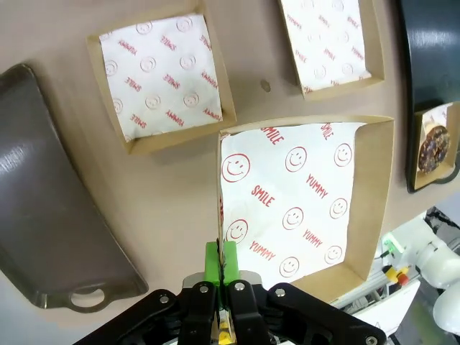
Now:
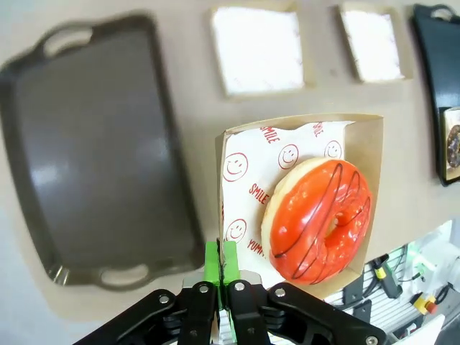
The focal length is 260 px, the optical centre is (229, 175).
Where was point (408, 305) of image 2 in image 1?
[378, 274]
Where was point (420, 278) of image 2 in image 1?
[390, 254]
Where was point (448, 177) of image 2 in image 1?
[416, 185]
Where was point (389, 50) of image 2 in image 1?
[350, 42]
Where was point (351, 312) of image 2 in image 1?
hidden
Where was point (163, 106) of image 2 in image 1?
[71, 165]
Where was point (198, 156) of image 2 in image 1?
[118, 205]
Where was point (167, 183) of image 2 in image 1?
[97, 231]
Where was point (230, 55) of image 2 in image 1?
[126, 96]
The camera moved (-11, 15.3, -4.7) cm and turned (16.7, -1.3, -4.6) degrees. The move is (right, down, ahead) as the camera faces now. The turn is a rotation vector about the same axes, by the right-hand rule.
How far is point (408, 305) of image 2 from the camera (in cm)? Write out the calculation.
In image 1: (378, 274)
Lens distortion: too large to triangulate
Depth ≈ 69.6 cm
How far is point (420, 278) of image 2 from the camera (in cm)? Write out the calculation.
In image 1: (390, 254)
Lens distortion: too large to triangulate
Depth ≈ 63.5 cm
